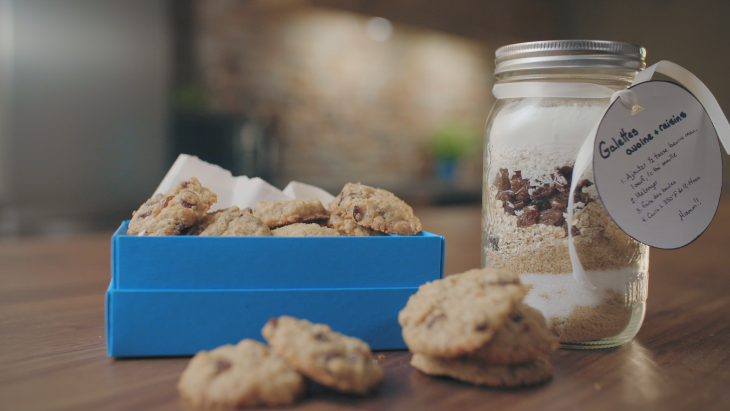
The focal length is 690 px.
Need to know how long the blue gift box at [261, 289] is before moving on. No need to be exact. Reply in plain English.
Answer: Physically, the blue gift box at [261, 289] is about 18 centimetres in length.
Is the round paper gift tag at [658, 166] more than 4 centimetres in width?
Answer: yep
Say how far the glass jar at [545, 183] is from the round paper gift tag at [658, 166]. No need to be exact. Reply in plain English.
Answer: From the glass jar at [545, 183] to the round paper gift tag at [658, 166] it is 7 centimetres.
